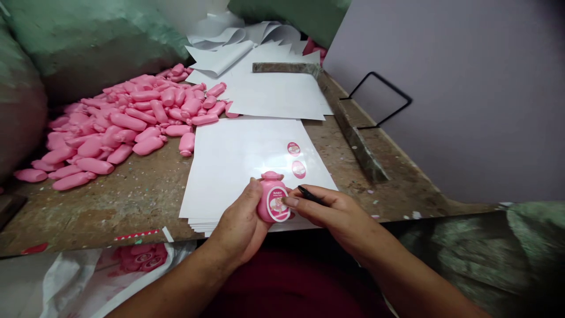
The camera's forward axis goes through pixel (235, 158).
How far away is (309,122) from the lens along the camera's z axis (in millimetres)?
360

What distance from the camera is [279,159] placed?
0.936 ft

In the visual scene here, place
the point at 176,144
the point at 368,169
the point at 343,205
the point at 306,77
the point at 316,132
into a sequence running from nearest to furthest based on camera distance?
the point at 343,205
the point at 368,169
the point at 316,132
the point at 176,144
the point at 306,77

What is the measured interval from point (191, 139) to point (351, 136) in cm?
36.7

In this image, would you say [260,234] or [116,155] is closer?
[260,234]

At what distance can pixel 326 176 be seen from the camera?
0.887ft

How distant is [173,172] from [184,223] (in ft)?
0.48

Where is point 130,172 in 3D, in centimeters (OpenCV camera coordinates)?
(-26.2, 4.6, 34.3)

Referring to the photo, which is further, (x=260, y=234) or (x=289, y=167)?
(x=289, y=167)

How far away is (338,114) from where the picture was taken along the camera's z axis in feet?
1.14

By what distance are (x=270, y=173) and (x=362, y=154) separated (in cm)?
22.4

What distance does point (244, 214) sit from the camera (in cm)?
15.3

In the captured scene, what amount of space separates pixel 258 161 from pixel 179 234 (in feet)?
0.76

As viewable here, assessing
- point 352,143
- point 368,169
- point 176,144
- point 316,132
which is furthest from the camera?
point 176,144

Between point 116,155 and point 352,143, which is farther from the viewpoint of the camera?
point 116,155

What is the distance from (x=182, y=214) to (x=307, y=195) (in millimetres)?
216

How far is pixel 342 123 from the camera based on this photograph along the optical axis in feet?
1.08

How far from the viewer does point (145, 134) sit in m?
0.37

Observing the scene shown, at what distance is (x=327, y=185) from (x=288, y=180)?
0.08 metres

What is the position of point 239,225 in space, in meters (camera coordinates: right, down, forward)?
(0.005, 0.094, 0.146)

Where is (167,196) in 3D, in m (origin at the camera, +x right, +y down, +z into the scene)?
(-0.145, 0.106, 0.295)

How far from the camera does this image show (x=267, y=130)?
33.2cm

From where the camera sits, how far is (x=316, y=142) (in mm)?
323
